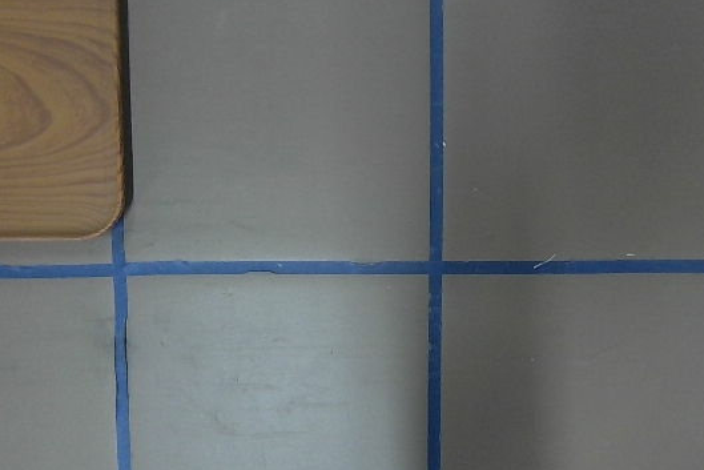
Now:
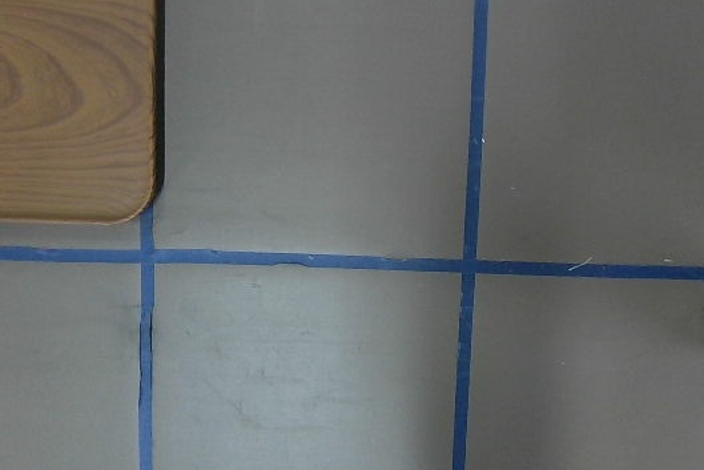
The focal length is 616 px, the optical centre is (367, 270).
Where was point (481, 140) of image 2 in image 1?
[442, 144]
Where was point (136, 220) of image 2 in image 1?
[107, 234]
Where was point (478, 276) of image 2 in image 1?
[445, 277]
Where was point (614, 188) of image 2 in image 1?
[574, 186]
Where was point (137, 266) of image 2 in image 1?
[110, 280]
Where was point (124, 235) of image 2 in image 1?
[96, 249]
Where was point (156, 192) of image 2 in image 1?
[125, 206]
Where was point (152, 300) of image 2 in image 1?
[125, 312]
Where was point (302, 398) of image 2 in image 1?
[277, 404]
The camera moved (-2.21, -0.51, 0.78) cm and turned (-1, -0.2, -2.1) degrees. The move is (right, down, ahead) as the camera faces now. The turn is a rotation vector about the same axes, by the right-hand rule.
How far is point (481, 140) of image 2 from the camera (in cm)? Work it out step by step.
In image 1: (442, 144)
Lens distortion: small
With the camera's turn undone = (442, 144) rotated by (1, 0.2, 2.1) degrees = (449, 136)
Disparity in x = 449 − 481 = -32 px
Pixels from centre = 449 − 367 = 82 px
Depth = (focal length × move right − pixels from centre × move ahead) ÷ disparity = (616 × (-2.21) − 82 × 0.78) ÷ (-32) = (-1361.36 − 63.96) ÷ (-32) = -1425.32 ÷ (-32) = 44.5 cm
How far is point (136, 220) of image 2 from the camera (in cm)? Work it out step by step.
In image 1: (107, 234)
Lens distortion: small
With the camera's turn undone = (107, 234) rotated by (1, 0.2, 2.1) degrees = (111, 214)
Disparity in x = 111 − 136 = -25 px
Pixels from centre = 111 − 367 = -256 px
Depth = (focal length × move right − pixels from centre × move ahead) ÷ disparity = (616 × (-2.21) − (-256) × 0.78) ÷ (-25) = (-1361.36 − (-199.68)) ÷ (-25) = -1161.68 ÷ (-25) = 46.5 cm
